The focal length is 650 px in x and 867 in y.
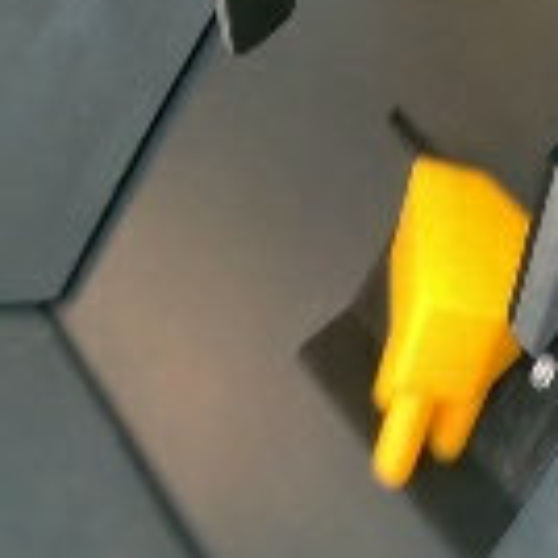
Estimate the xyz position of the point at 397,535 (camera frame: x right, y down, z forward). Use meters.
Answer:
(0.063, 0.102, 0.339)

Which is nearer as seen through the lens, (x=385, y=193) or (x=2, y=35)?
(x=385, y=193)

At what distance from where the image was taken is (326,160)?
1.250 ft

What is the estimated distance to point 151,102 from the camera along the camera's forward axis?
43.4cm

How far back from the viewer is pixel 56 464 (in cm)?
41.5

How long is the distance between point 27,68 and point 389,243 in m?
0.24

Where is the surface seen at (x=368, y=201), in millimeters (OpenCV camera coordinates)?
(51, -33, 366)

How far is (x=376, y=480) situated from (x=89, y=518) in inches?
6.82

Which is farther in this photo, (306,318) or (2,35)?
(2,35)

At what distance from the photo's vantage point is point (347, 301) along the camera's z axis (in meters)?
0.37

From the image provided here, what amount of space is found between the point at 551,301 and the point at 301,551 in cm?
27.3

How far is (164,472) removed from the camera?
1.363ft

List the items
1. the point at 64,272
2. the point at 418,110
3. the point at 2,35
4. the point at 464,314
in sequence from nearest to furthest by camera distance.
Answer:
the point at 464,314
the point at 418,110
the point at 2,35
the point at 64,272

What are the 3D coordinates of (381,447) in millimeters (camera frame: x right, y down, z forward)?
(47, 58, 296)

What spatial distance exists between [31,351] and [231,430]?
153 mm

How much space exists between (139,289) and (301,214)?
122 mm

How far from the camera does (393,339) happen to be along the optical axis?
0.27 meters

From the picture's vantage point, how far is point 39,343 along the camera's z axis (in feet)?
1.51

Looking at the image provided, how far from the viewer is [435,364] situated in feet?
0.79

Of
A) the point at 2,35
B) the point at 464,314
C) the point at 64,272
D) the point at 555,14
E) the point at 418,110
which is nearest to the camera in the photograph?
the point at 464,314

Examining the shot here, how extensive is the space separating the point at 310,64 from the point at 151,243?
0.14 meters

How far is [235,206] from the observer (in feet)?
1.34

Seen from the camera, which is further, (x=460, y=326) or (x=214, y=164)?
(x=214, y=164)
